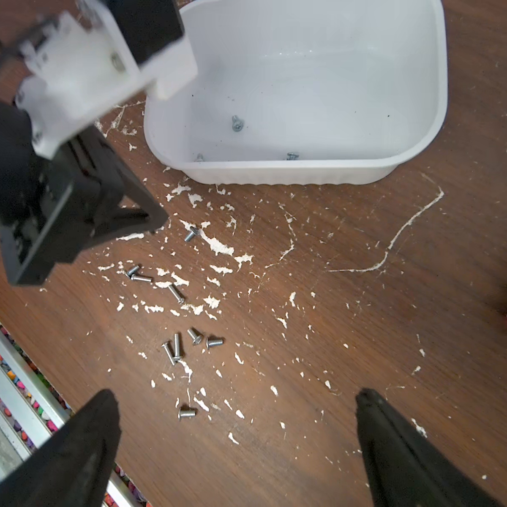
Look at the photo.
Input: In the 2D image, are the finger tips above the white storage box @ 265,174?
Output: no
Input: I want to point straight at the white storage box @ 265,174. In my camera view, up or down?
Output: up
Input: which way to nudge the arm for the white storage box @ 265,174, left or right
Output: right
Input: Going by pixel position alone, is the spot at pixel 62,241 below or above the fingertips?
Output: above
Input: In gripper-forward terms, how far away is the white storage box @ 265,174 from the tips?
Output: 0.186 m
